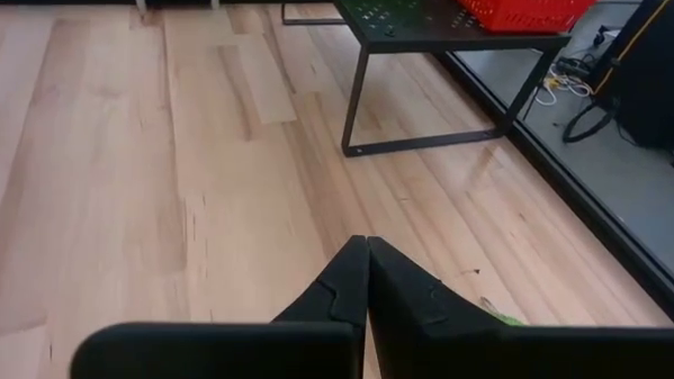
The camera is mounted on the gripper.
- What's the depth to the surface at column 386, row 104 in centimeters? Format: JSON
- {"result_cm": 46.9}
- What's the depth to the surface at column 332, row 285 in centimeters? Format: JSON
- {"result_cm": 7.3}
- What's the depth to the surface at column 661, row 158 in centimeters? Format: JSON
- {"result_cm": 195.8}
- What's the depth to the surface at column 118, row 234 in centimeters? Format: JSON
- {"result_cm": 29.7}
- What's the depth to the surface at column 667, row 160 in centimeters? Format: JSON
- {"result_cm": 195.1}
